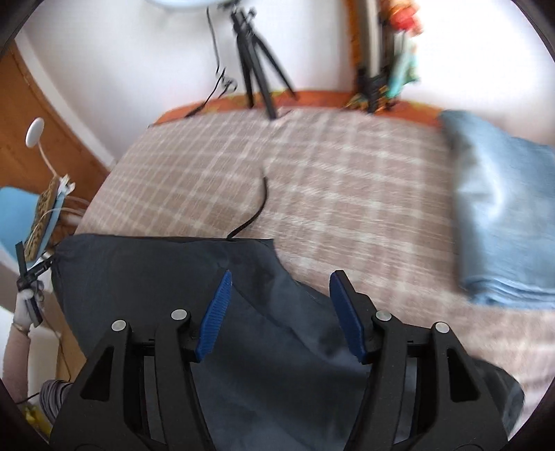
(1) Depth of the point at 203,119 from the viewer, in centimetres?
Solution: roughly 41.7 centimetres
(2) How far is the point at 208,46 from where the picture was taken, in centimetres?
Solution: roughly 33.7 centimetres
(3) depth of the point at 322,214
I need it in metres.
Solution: roughly 0.223 metres
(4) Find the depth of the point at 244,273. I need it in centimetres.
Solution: roughly 18.7 centimetres
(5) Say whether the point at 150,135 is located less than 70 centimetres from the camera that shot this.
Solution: yes
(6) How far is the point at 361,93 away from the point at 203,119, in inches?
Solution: roughly 13.0 inches
